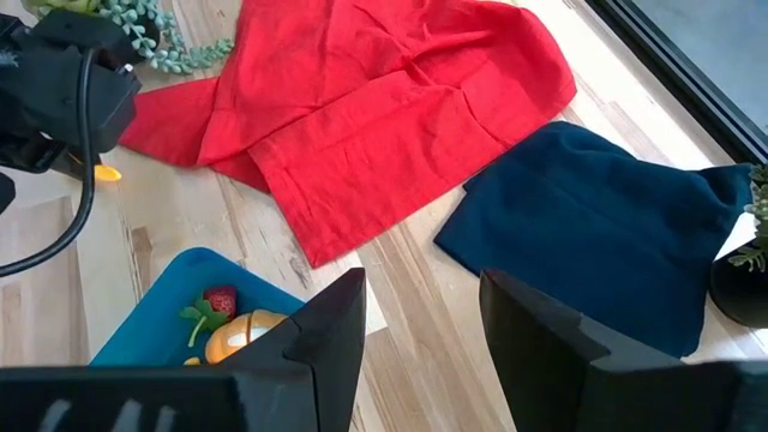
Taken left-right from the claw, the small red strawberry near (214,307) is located 5.6 inches to the left.
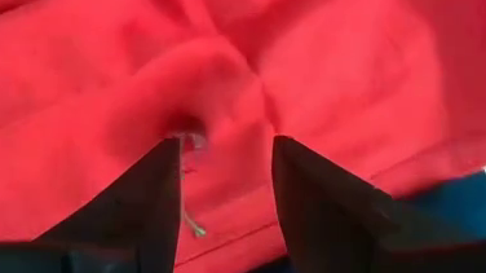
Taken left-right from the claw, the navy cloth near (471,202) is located 4.1 inches to the right.
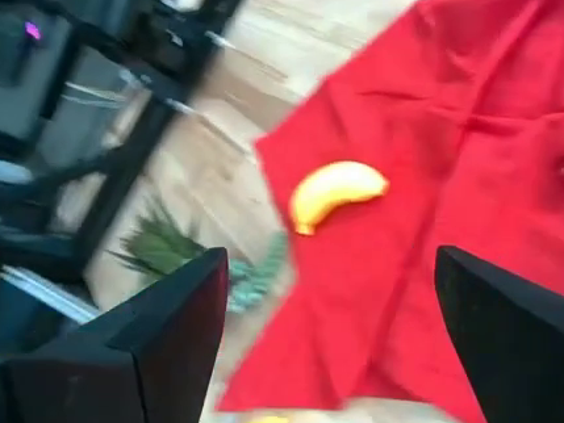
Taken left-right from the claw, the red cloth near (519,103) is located 5.9 inches to the right.
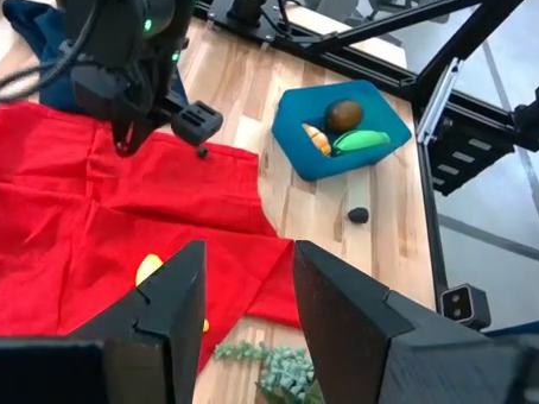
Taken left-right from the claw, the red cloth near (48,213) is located 7.8 inches to the left.
